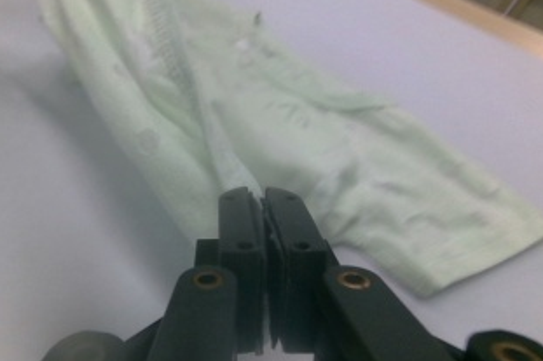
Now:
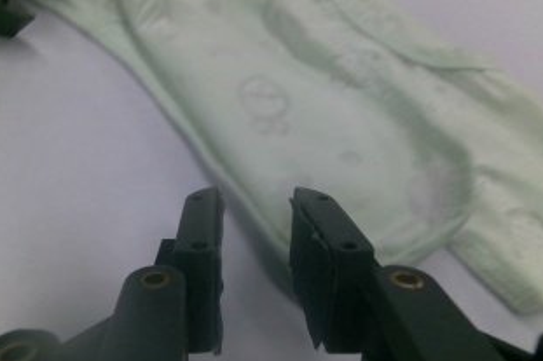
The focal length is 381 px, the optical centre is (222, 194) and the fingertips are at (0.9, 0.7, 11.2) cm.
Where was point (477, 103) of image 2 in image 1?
[381, 135]
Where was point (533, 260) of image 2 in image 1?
[428, 254]
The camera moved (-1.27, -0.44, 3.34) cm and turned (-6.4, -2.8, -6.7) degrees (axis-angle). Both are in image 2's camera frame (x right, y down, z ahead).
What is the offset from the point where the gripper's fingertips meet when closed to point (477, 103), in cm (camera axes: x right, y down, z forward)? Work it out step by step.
In image 1: (381, 135)
Lens distortion: small
With the camera's turn undone = (381, 135) rotated by (6.4, 2.8, 6.7) degrees = (416, 110)
Parallax in x = 416 - 477 = -61 px
Pixels from centre = 416 - 222 = 194 px
Depth = (focal length * move right - pixels from centre * move ahead) / parallax = (381 * (-1.27) - 194 * 3.34) / (-61) = (-483.87 - 647.96) / (-61) = -1131.83 / (-61) = 18.6 cm
Right of the camera = (x - centre x) * depth / focal length = (477 - 222) * 18.6 / 381 = 12.4 cm
Down from the camera = (y - centre y) * depth / focal length = (103 - 194) * 18.6 / 381 = -4.4 cm
Offset = (right, down, depth) - fingertips = (12.4, -4.4, 18.6) - (0.9, 0.7, 11.2) = (11.5, -5.1, 7.4) cm
Between the fingers? no
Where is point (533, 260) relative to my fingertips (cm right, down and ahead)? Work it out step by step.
In image 1: (428, 254)
Lens distortion: small
With the camera's turn undone = (428, 254) rotated by (6.4, 2.8, 6.7) degrees = (443, 237)
Parallax in x = 443 - 533 = -90 px
Pixels from centre = 443 - 222 = 221 px
Depth = (focal length * move right - pixels from centre * move ahead) / parallax = (381 * (-1.27) - 221 * 3.34) / (-90) = (-483.87 - 738.14) / (-90) = -1222.01 / (-90) = 13.6 cm
Right of the camera = (x - centre x) * depth / focal length = (533 - 222) * 13.6 / 381 = 11.1 cm
Down from the camera = (y - centre y) * depth / focal length = (260 - 194) * 13.6 / 381 = 2.4 cm
Offset = (right, down, depth) - fingertips = (11.1, 2.4, 13.6) - (0.9, 0.7, 11.2) = (10.2, 1.7, 2.4) cm
Between the fingers? no
